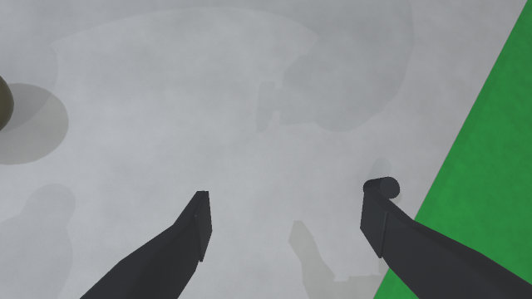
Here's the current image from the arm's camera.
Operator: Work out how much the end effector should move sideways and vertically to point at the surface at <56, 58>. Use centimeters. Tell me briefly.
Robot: Roughly 19.0 centimetres to the left and 7.3 centimetres up.
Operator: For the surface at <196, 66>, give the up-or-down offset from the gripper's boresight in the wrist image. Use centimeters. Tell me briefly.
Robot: Shift 6.7 centimetres up to line up.
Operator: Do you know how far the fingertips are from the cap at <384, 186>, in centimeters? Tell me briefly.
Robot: 12.6 centimetres in a straight line.
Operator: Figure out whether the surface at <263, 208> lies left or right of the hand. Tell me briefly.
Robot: I'd say left.
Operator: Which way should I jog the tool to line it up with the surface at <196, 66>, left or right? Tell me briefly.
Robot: Left, that's it.
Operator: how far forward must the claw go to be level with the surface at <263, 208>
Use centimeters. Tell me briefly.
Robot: The surface at <263, 208>: 8.7 centimetres.
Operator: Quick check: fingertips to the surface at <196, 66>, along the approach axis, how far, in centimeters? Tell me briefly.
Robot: About 14.4 centimetres, forward only.
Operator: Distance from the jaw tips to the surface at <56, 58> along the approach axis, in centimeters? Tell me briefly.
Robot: Approx. 12.9 centimetres.
